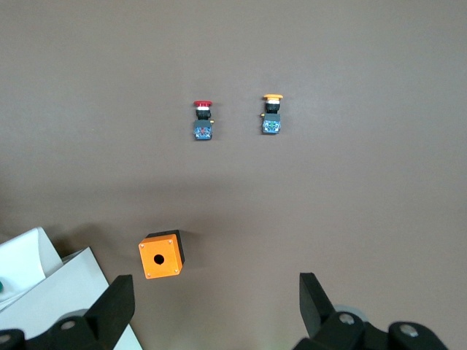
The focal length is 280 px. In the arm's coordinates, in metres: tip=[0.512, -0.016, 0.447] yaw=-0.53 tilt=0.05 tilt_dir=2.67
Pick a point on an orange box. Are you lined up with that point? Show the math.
Orange box: pixel (161, 251)
Spot straight below the gripper: (238, 178)
Gap right in the picture ≈ -0.157 m
Gap up in the picture ≈ -0.142 m
Picture right, in the arm's axes = (cos(yaw), sin(yaw)) = (cos(-0.53), sin(-0.53)) = (0.863, -0.506)
Picture up, in the arm's axes = (-sin(yaw), cos(yaw)) = (0.506, 0.863)
Move = gap right * picture right + gap up * picture up = -0.157 * (0.863, -0.506) + (-0.142) * (0.506, 0.863) = (-0.207, -0.043) m
Goal = tip + move = (0.512, -0.016) + (-0.207, -0.043) = (0.305, -0.059) m
Length of the move = sqrt((-0.207)^2 + (-0.043)^2) = 0.211 m
Lined up (within 0.02 m)? 0.211 >= 0.02, so no
